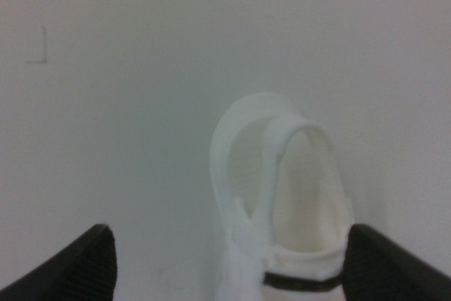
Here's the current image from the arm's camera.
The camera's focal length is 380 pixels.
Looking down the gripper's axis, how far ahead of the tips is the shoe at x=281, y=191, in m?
0.064
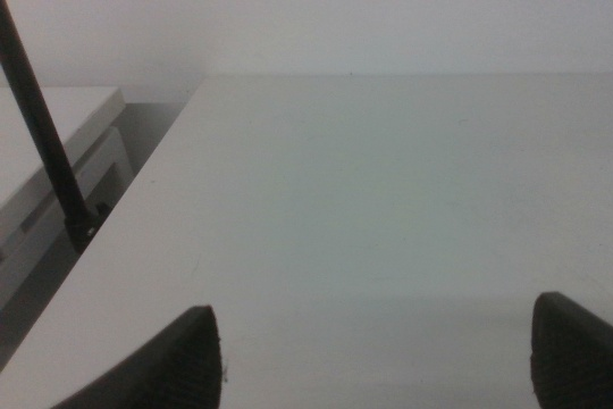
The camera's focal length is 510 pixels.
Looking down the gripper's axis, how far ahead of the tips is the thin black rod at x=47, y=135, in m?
0.288
